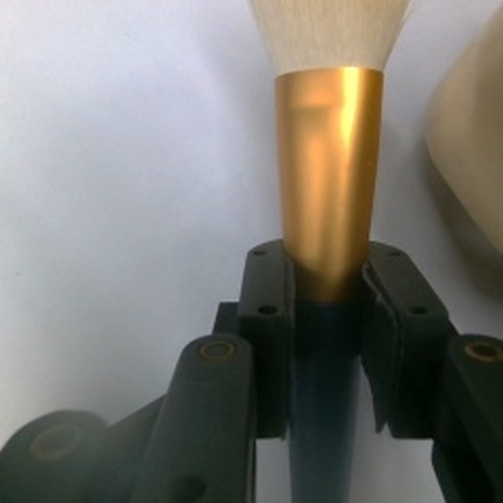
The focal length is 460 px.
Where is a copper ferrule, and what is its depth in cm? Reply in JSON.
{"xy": [327, 97], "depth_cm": 7.4}
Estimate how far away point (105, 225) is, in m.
0.132
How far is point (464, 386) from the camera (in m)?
0.062
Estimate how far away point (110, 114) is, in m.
0.132
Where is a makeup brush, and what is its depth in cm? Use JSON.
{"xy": [330, 36], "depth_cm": 7.1}
